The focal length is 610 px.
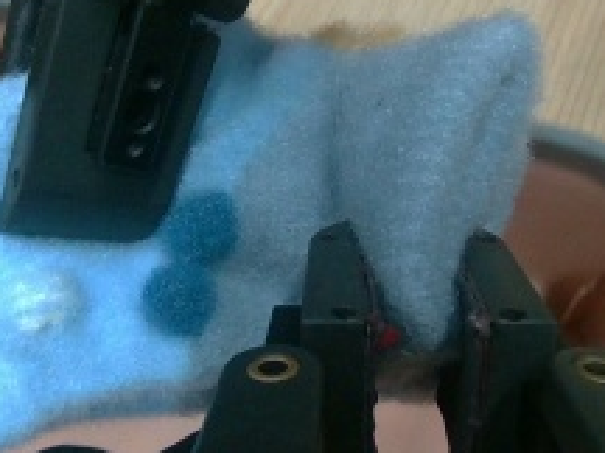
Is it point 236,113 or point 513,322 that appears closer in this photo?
point 513,322

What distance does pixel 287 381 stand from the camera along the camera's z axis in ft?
0.212

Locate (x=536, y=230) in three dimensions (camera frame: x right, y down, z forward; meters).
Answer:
(0.073, 0.001, 0.185)

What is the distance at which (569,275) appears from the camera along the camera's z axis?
0.633 ft

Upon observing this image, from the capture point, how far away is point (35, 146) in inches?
3.65

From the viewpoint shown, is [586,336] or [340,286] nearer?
[340,286]

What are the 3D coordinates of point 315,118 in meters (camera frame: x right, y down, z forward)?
(0.002, -0.018, 0.104)

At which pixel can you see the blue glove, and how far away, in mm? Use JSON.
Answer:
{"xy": [35, 297], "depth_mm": 107}

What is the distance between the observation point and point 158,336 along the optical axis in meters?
0.092

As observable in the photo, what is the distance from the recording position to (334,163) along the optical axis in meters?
0.099

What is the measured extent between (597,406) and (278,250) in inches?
2.04

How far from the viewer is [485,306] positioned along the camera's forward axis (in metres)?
0.074

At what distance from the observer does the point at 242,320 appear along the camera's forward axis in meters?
0.093

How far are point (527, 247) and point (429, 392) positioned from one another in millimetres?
119

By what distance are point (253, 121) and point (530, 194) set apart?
0.098 meters

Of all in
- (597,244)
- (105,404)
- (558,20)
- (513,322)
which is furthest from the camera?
(558,20)

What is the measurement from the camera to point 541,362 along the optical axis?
2.81 inches

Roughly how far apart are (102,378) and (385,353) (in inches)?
1.66
